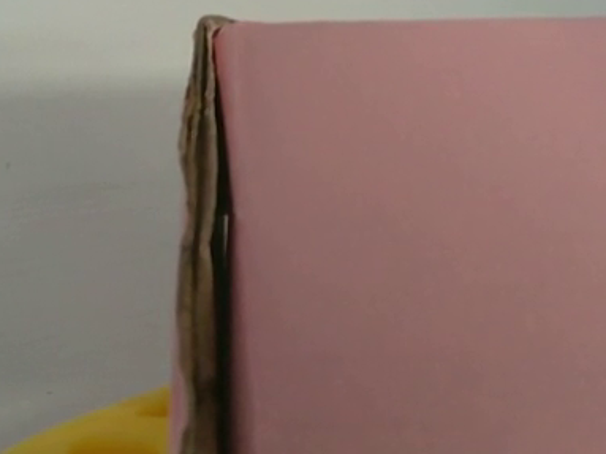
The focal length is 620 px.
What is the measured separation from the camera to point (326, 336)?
60mm

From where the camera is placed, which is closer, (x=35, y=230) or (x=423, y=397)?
(x=423, y=397)

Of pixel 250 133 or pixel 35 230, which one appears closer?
pixel 250 133

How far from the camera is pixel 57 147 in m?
0.260

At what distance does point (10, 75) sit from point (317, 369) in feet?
0.864

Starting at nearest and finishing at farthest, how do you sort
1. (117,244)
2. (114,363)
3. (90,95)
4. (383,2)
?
(114,363)
(117,244)
(90,95)
(383,2)

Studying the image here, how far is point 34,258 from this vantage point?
9.07 inches

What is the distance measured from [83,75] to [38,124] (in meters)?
0.039

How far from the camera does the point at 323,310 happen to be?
6.1 centimetres

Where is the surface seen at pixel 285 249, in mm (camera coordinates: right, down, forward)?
(-2, 2, 63)

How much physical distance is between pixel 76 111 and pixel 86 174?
0.036 meters

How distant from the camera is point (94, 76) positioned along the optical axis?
0.289 m

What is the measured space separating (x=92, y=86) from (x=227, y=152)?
0.245 meters

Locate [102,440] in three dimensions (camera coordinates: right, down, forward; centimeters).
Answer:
(-2.4, 2.5, 7.2)

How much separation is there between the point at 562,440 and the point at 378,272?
21 millimetres

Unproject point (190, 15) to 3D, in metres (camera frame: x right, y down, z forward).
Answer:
(-0.064, -0.121, 0.342)

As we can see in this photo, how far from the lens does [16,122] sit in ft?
0.844

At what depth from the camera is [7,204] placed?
0.775 feet

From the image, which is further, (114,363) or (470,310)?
(114,363)

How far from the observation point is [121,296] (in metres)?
0.238

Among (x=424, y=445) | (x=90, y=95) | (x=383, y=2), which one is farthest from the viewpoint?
(x=383, y=2)

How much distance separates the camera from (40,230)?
237 millimetres

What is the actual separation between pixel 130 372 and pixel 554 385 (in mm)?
189
